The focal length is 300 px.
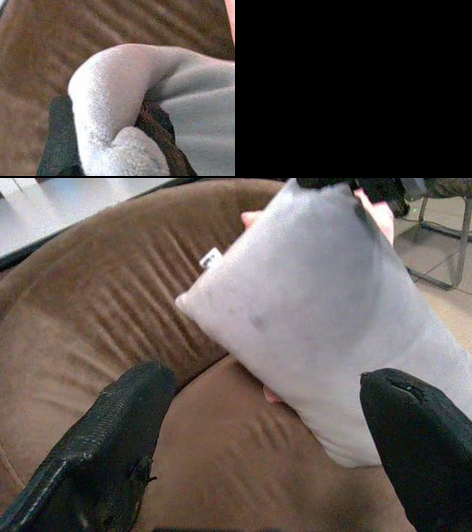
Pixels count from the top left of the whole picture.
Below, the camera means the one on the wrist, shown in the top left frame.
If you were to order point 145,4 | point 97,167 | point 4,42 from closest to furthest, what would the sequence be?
point 97,167 → point 145,4 → point 4,42

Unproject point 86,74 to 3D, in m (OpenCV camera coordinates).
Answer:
(-0.008, -0.003, 0.070)

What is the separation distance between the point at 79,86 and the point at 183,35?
0.413 m

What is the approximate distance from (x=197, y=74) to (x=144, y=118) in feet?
0.148

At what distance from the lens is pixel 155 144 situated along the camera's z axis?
6.4 centimetres

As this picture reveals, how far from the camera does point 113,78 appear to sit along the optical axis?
0.070m

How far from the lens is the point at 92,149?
2.38 inches

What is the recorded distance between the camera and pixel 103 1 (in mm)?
454

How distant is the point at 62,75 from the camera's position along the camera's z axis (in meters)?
0.517

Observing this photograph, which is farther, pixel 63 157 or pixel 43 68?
pixel 43 68

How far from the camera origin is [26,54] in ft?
1.691

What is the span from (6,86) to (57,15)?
168mm

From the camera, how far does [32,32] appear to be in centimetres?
50.3

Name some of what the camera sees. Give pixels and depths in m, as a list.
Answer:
- cloth (123, 153): 0.059 m

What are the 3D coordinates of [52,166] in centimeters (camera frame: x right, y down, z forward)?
(-1.4, 1.7, 6.2)

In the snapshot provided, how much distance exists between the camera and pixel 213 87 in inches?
4.36

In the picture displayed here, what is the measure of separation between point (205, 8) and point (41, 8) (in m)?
0.256

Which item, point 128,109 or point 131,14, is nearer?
point 128,109
